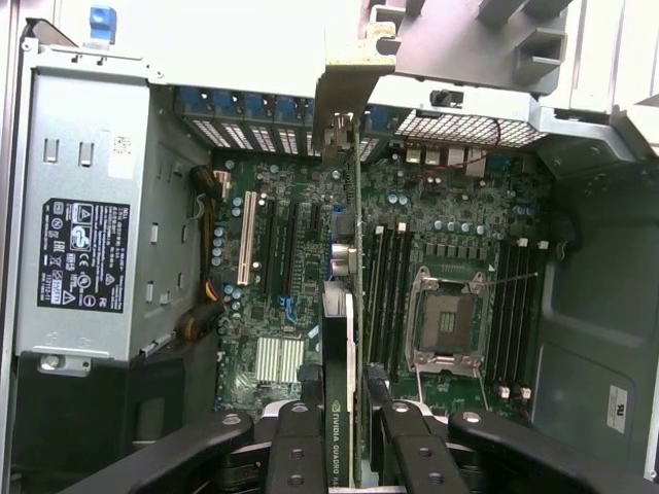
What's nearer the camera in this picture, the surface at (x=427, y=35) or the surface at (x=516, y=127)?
surface at (x=516, y=127)
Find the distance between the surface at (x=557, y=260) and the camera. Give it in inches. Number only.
15.0
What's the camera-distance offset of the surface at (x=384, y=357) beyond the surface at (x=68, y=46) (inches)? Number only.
6.1
